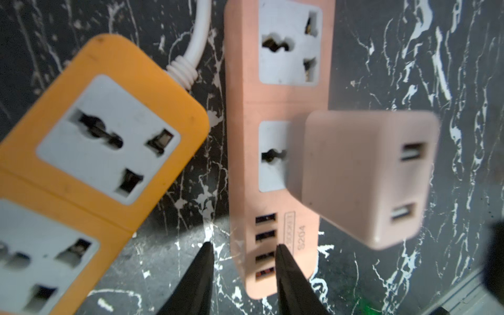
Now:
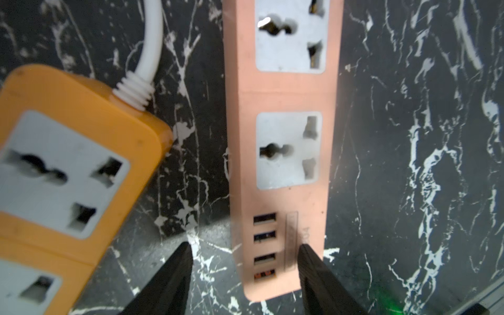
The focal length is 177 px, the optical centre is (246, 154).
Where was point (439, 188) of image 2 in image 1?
hidden
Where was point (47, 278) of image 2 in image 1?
[85, 242]
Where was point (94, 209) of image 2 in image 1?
[141, 177]
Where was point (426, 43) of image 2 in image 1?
[412, 72]
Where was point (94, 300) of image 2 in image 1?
[104, 281]
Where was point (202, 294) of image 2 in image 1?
hidden
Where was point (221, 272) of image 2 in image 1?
[229, 260]
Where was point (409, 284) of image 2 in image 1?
[387, 284]
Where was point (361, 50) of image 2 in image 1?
[364, 70]
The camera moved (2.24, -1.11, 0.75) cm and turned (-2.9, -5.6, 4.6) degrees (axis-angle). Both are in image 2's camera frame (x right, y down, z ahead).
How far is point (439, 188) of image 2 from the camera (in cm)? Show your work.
Match in image 1: hidden, so can't triangulate
Depth by eye ≈ 16.8 cm
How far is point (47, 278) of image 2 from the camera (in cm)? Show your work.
Match in image 1: (85, 242)
Lens distortion: small, but non-square pixels can throw off triangulation
Depth by eye ≈ 6.6 cm
